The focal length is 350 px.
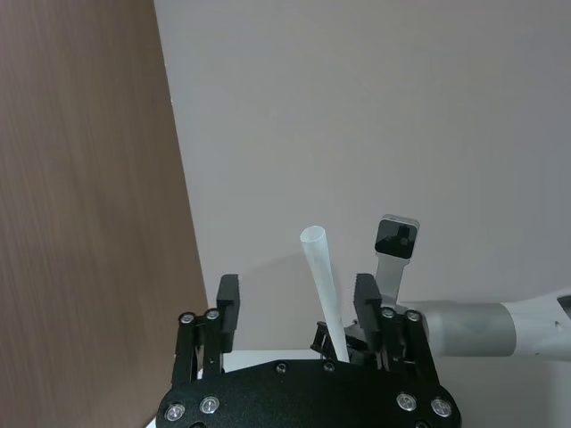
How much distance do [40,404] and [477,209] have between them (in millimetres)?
832

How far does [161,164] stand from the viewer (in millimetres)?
780

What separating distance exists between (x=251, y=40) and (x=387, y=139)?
0.373m

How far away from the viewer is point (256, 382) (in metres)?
0.132

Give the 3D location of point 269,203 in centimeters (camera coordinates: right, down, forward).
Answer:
(-3.5, -2.8, 83.0)

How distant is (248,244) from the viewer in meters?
0.858

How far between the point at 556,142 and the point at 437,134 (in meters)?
0.224

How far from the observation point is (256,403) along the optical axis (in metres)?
0.124

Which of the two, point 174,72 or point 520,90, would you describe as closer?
point 520,90

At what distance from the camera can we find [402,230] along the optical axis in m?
0.380

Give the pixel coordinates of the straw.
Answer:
[323,289]

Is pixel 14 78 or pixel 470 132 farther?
pixel 470 132

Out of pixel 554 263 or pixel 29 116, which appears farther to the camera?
pixel 554 263

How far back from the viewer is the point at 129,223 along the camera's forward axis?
665 millimetres

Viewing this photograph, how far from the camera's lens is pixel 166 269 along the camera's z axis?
754 millimetres

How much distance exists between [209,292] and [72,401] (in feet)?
1.348

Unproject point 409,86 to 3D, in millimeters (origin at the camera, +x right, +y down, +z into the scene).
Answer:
(261, -268, 726)

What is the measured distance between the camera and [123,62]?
27.26 inches
